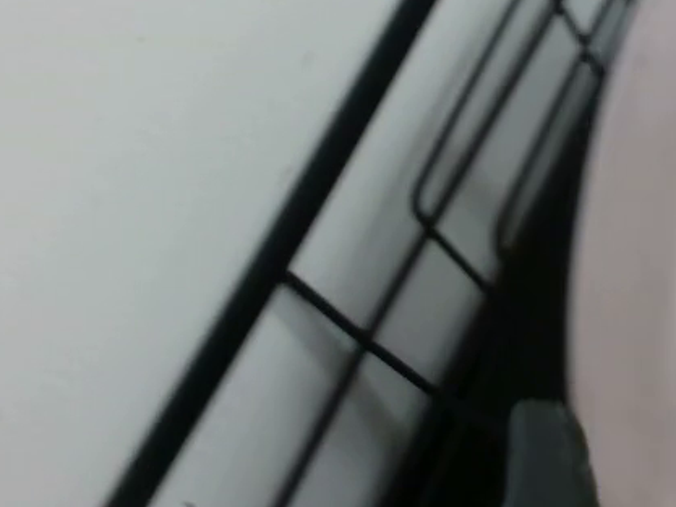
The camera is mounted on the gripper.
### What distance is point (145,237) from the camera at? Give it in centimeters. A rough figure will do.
Roughly 24 cm

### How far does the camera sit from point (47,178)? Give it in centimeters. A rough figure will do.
Roughly 21 cm

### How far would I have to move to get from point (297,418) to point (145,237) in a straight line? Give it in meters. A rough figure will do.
Roughly 0.08 m

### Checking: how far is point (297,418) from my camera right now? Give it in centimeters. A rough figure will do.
Roughly 28 cm

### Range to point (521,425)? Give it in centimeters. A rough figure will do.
Roughly 11 cm

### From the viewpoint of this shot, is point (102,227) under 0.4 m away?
Yes

